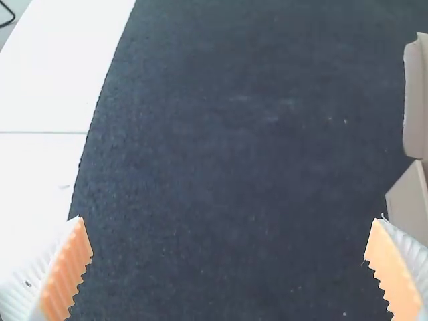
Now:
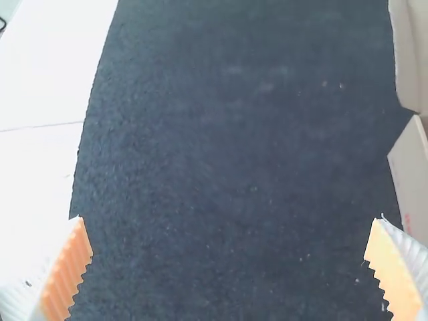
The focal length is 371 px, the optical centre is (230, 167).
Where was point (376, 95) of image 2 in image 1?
[379, 134]
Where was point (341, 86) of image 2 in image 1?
[345, 122]
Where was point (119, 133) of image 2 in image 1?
[122, 150]
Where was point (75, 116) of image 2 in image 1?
[78, 126]
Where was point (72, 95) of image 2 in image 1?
[77, 106]
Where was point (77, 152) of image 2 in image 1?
[79, 164]
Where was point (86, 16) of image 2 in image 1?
[97, 26]
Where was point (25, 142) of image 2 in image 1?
[27, 148]
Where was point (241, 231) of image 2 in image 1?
[235, 259]
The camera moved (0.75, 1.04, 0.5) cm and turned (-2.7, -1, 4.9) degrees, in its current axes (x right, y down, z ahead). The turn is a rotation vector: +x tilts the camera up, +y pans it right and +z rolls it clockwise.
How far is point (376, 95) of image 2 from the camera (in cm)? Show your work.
Match in image 1: (379, 134)
Lens distortion: too large to triangulate
Estimated depth ≈ 40.8 cm
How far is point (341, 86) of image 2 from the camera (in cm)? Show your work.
Match in image 1: (345, 122)
Lens distortion: too large to triangulate
Estimated depth ≈ 41.5 cm
